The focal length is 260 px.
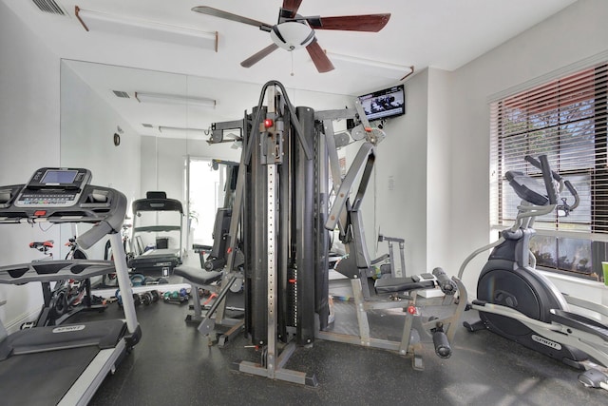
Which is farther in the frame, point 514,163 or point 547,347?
point 514,163

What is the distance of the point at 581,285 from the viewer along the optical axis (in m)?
2.31

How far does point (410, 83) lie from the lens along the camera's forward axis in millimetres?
3764

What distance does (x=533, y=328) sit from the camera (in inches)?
81.3

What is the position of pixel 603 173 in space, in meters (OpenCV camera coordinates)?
(2.53, -0.25, 2.19)

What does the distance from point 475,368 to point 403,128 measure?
3090 millimetres

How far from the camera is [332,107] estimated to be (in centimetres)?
447

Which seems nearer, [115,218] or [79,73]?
[115,218]

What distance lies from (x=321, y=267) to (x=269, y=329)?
2.33 feet

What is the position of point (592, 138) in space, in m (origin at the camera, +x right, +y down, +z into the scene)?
(2.50, -0.56, 2.25)

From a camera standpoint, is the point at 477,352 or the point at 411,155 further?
the point at 411,155

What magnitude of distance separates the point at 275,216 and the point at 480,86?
311 centimetres

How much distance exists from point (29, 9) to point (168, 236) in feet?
12.4

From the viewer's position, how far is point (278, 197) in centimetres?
210

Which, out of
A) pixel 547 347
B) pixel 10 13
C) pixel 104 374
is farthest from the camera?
pixel 10 13

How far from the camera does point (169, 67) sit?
3.48 metres

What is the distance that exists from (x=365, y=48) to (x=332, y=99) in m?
1.43

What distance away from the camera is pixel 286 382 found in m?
1.78

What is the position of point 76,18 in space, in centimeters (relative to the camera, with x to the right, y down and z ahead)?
(-222, -180, 253)

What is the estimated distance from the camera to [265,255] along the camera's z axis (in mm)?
1993

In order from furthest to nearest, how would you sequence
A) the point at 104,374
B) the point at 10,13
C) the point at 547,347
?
the point at 10,13 > the point at 547,347 > the point at 104,374

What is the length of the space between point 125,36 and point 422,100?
3647 millimetres

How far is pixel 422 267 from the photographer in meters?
3.52
